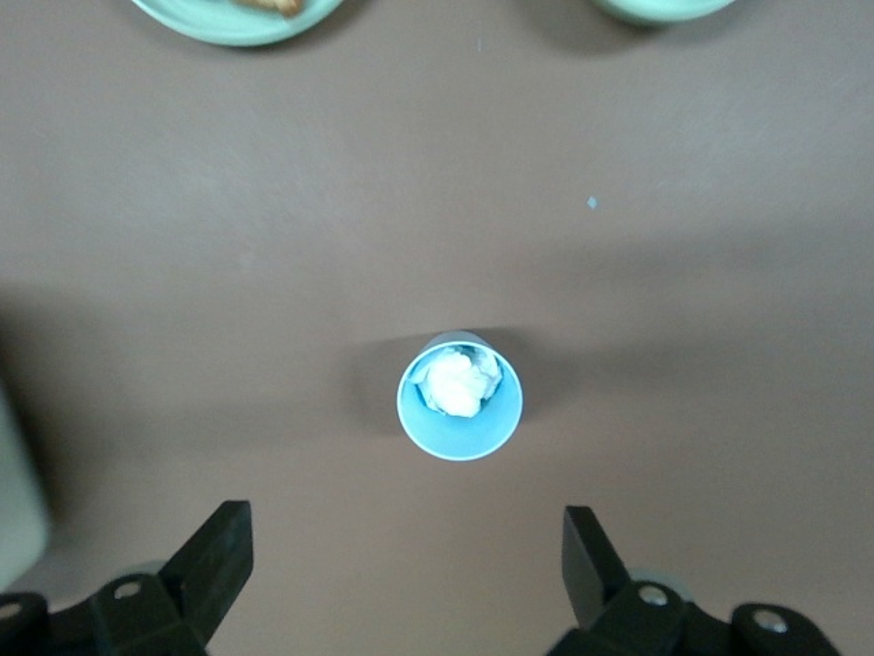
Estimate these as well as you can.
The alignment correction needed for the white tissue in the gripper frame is 22 mm right and 16 mm up.
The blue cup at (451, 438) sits 196 mm from the gripper's fingertips.
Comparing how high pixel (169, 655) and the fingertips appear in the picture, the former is lower.
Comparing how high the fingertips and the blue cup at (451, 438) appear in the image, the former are lower.
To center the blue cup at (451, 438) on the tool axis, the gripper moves 17 mm right and 25 mm down.
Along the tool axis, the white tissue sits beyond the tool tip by 201 mm.
